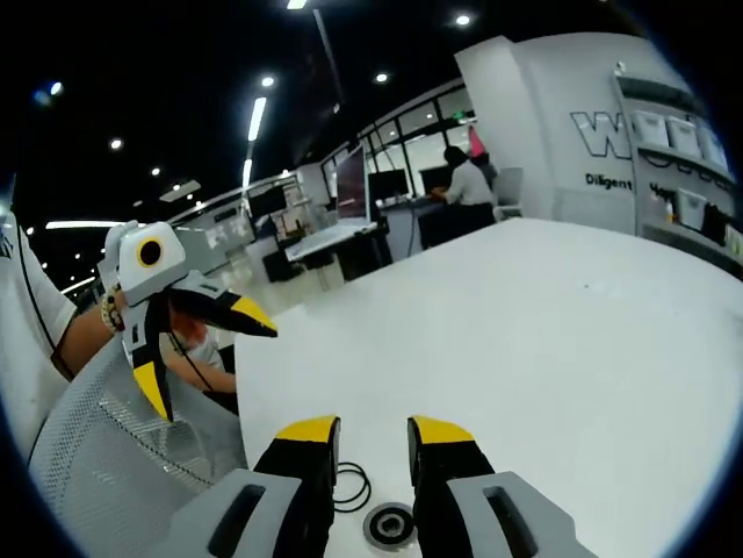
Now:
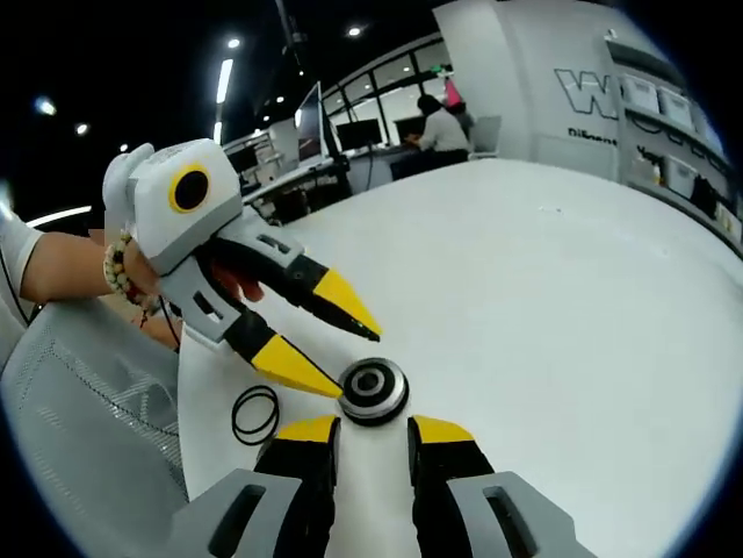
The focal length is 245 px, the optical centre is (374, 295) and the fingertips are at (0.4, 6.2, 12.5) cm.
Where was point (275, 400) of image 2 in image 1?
[364, 475]
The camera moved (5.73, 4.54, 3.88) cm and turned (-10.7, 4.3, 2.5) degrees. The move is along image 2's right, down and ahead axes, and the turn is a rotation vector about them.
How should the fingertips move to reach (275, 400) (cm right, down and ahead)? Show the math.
Match in image 1: (364, 475)
Lens distortion: too large to triangulate
Estimated depth ≈ 15.7 cm
Right of the camera ≈ -7.2 cm
Down from the camera ≈ 7.6 cm
Offset = (right, down, depth) − fingertips = (-7.2, 7.6, 15.7) − (0.4, 6.2, 12.5) = (-7.6, 1.4, 3.2) cm
Between the fingers? no
